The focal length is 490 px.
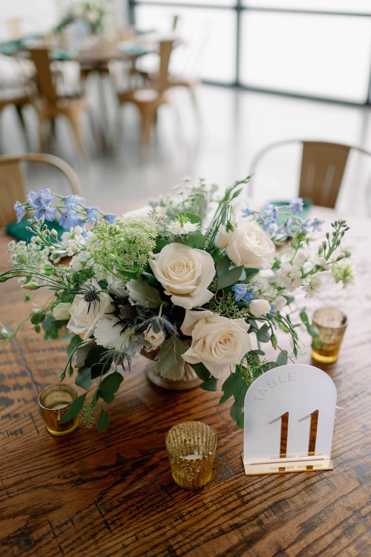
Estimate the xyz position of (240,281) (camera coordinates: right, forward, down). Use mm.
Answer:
(101, 906, 6)

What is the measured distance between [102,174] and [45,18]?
4.39 meters

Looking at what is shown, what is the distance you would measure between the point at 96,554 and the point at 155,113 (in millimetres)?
4524

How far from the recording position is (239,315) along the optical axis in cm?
87

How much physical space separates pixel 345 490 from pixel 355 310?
21.5 inches

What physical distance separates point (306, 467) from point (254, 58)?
20.6ft

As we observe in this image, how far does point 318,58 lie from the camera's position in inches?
229

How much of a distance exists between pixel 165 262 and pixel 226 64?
21.4 ft

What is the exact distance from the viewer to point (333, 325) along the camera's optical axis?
1146mm

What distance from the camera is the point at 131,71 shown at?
17.6 ft

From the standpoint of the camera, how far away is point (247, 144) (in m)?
4.62

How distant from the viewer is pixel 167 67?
4.31m

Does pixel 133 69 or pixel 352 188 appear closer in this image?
pixel 352 188

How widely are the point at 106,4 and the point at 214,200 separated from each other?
6.93m

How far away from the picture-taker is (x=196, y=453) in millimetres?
853

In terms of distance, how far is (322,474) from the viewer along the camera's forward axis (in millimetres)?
864

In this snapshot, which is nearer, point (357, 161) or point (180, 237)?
point (180, 237)

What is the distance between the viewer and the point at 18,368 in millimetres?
1128

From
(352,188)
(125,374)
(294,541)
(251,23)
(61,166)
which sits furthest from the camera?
(251,23)

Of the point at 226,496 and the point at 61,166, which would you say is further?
the point at 61,166

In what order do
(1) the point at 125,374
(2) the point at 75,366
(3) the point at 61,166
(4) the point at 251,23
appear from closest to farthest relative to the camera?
(2) the point at 75,366, (1) the point at 125,374, (3) the point at 61,166, (4) the point at 251,23

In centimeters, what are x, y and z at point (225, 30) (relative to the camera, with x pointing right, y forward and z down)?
(52, 645, -324)

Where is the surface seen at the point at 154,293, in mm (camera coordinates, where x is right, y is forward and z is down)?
(-54, 850, 26)
